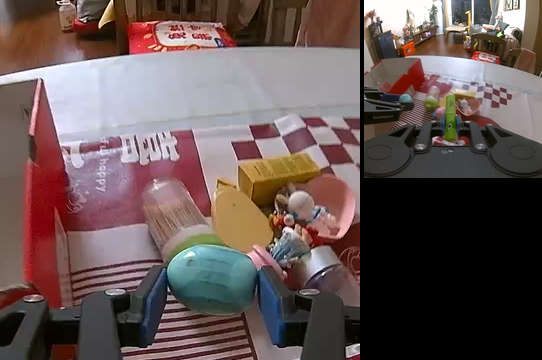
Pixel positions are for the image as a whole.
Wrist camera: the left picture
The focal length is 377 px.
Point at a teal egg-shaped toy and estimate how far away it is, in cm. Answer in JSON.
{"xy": [210, 277], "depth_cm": 14.7}
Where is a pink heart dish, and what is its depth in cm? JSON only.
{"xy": [335, 201], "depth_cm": 33.2}
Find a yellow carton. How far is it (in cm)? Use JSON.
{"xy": [277, 172], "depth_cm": 33.2}
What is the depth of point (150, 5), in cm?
165.6
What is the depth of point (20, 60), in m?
2.104
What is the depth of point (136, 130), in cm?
41.8
